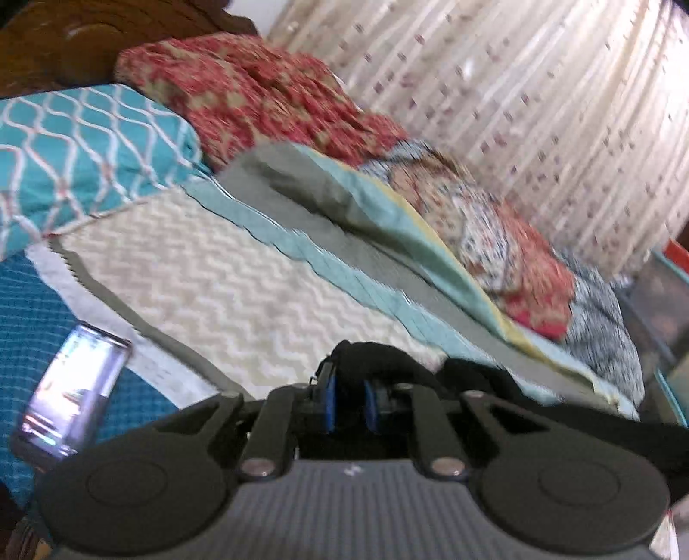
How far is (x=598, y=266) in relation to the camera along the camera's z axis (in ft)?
4.107

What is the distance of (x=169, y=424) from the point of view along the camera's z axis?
0.070 m

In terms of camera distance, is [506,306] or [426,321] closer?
[426,321]

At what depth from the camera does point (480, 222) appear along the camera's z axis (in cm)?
75.7

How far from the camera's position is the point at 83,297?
0.264m

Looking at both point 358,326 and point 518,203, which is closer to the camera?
point 358,326

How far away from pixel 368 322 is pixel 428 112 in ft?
3.510

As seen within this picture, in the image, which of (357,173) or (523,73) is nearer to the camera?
(357,173)

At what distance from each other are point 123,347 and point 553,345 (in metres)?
0.907

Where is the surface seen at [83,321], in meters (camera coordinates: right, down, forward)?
(-0.280, 0.028, 0.246)

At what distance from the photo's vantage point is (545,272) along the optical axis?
0.726 meters

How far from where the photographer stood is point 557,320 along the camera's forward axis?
2.400ft

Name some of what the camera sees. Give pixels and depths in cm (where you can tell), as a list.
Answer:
- bed (224, 275): 41.3 cm
- lit phone (73, 396)
- pants (596, 424)

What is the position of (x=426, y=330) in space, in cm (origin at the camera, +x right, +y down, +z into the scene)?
(12.9, 6.2, 54.2)

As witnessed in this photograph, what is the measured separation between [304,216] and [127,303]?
17.23 inches

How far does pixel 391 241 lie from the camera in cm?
68.4

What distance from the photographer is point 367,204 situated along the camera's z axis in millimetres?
688

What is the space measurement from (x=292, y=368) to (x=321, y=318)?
10.9cm
